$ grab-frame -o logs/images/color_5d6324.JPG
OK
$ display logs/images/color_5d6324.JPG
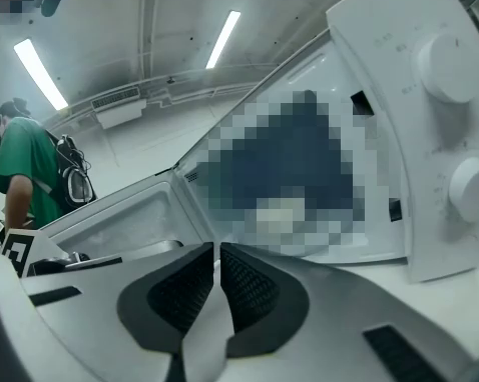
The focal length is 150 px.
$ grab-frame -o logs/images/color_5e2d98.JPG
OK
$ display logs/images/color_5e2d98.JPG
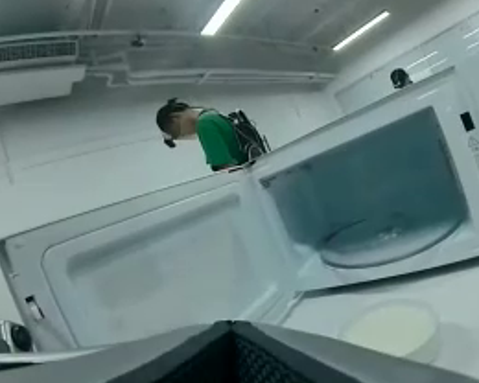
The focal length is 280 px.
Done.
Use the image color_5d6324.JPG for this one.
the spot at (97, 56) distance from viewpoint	111.1 cm.
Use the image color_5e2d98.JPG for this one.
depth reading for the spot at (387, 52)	463.4 cm.
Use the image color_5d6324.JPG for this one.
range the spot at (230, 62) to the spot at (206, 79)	87.2 cm.
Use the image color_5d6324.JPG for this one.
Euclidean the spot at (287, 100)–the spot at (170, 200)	27.2 cm.
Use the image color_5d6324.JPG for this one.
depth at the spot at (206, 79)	314.1 cm.
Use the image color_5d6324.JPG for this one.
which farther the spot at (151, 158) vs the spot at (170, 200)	The spot at (151, 158).
